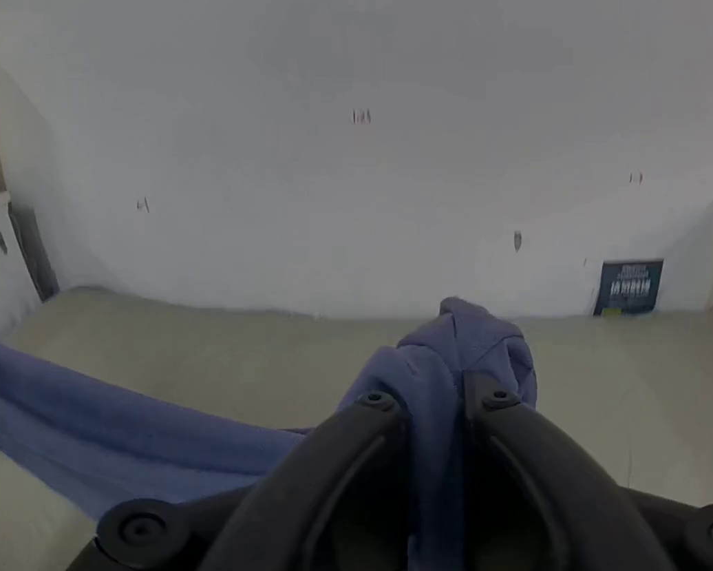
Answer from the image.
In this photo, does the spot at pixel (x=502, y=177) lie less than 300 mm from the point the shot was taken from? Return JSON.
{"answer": false}
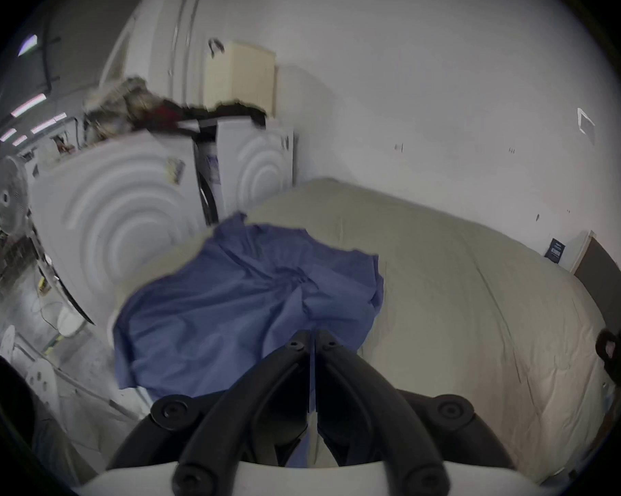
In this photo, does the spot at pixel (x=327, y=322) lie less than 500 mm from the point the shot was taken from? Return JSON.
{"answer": true}
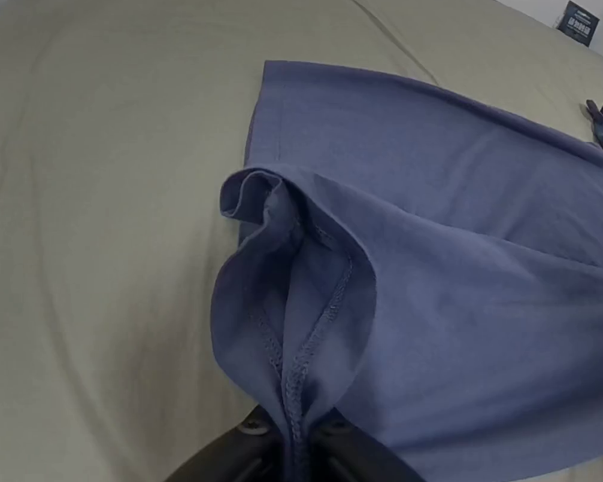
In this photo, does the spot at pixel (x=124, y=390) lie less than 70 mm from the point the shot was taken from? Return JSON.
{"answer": false}
